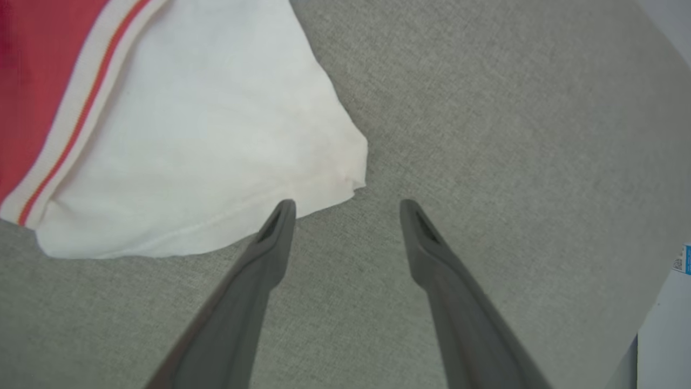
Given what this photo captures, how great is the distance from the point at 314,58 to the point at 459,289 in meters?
0.118

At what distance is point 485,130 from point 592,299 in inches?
6.36

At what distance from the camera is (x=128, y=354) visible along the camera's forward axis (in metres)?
0.134

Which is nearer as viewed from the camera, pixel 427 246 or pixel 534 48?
pixel 427 246

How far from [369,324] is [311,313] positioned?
3.5 centimetres

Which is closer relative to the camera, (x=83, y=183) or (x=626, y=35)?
(x=83, y=183)

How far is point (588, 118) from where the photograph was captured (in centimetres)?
17.2

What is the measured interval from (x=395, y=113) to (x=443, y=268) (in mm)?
92

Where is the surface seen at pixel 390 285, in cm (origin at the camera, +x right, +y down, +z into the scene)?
(2.7, 5.5, 15.3)

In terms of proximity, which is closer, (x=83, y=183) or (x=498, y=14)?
(x=83, y=183)

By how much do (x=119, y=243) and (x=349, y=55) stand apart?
0.471 feet

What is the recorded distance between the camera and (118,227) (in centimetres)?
11.9

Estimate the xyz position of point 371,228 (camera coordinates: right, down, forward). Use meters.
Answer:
(0.015, 0.020, 0.146)

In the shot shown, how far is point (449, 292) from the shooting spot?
0.069 metres

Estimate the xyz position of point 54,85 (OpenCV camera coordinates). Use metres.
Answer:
(-0.126, -0.046, 0.108)

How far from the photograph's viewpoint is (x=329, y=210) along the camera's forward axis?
14.0 cm

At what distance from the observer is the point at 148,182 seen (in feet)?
0.395

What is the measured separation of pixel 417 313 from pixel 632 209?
7.46 inches

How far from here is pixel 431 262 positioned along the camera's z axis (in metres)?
0.078

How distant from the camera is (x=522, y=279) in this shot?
0.173m

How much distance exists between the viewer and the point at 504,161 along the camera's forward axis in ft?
0.522

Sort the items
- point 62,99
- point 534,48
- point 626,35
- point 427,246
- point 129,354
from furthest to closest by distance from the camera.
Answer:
point 626,35
point 534,48
point 129,354
point 62,99
point 427,246

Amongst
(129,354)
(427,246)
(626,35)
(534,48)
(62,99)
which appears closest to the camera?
(427,246)
